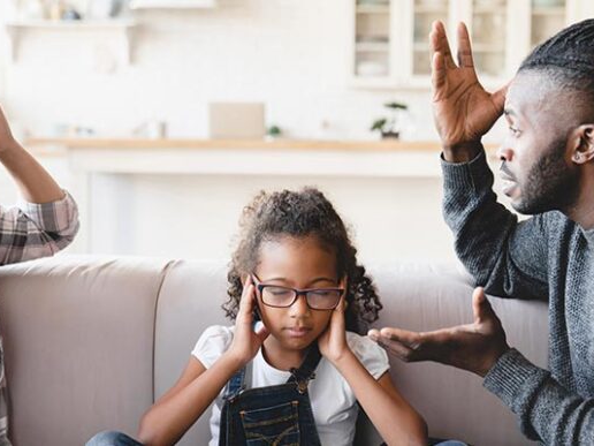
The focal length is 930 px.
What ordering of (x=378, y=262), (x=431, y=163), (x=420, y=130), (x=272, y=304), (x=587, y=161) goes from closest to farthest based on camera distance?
(x=587, y=161), (x=272, y=304), (x=378, y=262), (x=431, y=163), (x=420, y=130)

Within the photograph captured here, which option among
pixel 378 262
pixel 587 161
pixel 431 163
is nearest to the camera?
pixel 587 161

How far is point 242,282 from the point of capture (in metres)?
1.75

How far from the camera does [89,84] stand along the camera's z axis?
5.62 meters

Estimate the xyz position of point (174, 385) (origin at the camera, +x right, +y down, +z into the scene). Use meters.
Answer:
(-0.23, 0.31, 1.75)

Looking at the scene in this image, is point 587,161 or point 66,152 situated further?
point 66,152

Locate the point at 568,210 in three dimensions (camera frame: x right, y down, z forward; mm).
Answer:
(381, -18, 1325)

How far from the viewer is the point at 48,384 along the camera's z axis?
5.89ft

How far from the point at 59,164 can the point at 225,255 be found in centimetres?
112

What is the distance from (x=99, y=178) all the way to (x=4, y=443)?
376 cm

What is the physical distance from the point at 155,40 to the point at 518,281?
4.27 m

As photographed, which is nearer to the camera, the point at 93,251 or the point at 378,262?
the point at 378,262

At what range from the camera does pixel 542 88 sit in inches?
50.5

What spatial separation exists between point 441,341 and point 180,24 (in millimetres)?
4549

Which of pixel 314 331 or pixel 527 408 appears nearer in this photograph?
pixel 527 408

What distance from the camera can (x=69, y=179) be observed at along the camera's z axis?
5.43 m

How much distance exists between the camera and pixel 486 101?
64.3 inches

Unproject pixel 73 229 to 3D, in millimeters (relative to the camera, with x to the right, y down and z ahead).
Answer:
(-454, 14, 1878)

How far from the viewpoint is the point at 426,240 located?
18.0 ft

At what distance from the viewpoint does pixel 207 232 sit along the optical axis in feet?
18.1

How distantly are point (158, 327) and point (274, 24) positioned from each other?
4060mm

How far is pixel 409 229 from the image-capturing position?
17.9 feet

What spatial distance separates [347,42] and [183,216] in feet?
4.55
